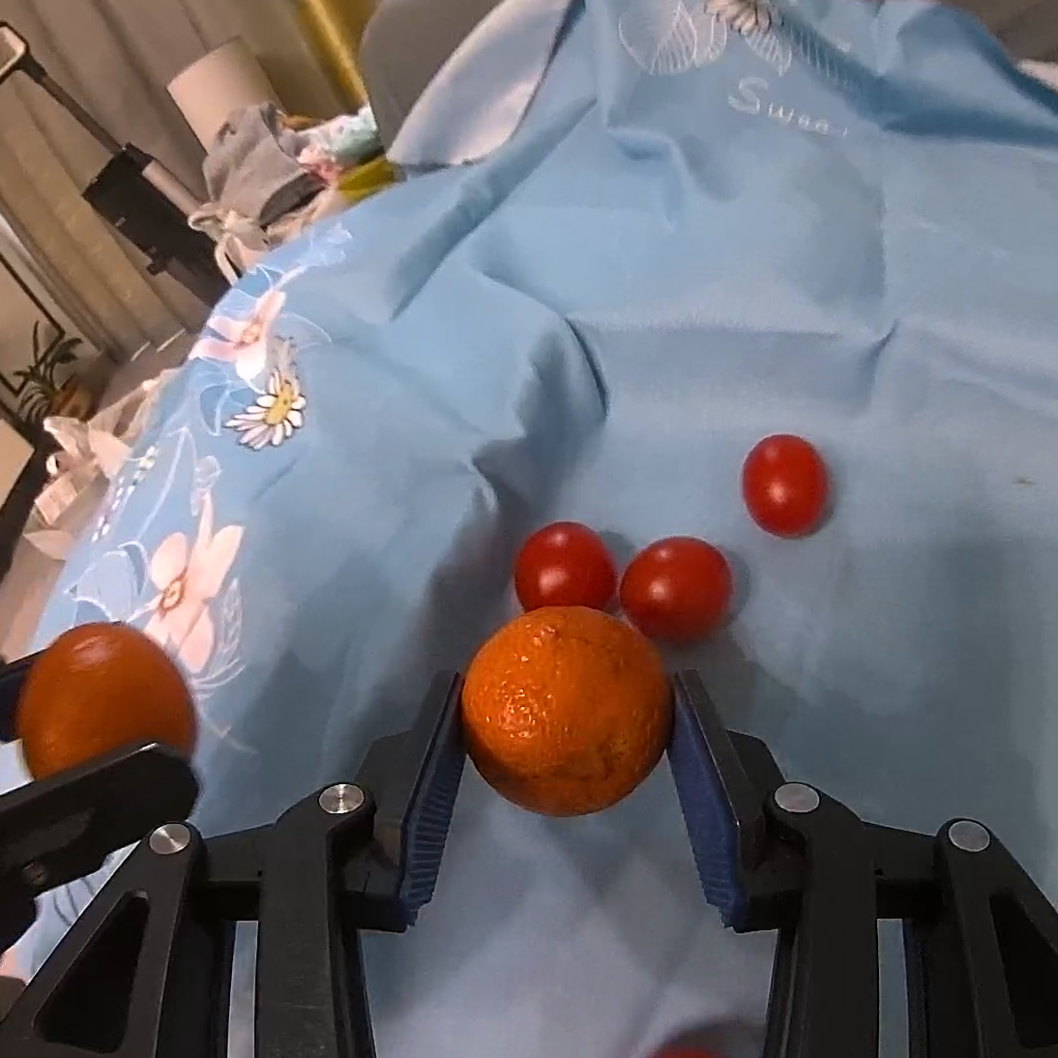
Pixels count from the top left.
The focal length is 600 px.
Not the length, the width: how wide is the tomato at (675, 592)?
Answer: 1.1 in
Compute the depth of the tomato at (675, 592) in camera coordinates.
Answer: 5.7 in
